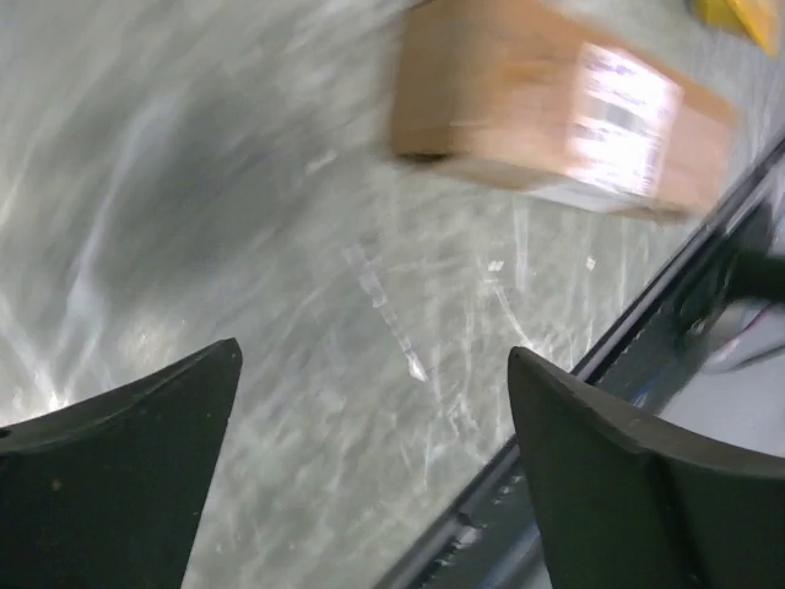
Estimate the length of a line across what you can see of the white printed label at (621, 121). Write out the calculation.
True size ≈ 6.9 cm
Endpoints: (608, 190), (634, 59)
Size in the image = √((634 - 608)² + (190 - 59)²) = 134 px
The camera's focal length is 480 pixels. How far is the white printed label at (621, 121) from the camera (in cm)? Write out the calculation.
Depth = focal length · true size / size in the image = 480 · 6.9 / 134 = 24.7 cm
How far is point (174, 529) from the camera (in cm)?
10.7
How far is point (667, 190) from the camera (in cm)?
29.5
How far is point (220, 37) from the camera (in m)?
0.20
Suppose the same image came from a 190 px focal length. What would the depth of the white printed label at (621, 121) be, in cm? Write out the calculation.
Depth = focal length · true size / size in the image = 190 · 6.9 / 134 = 9.8 cm
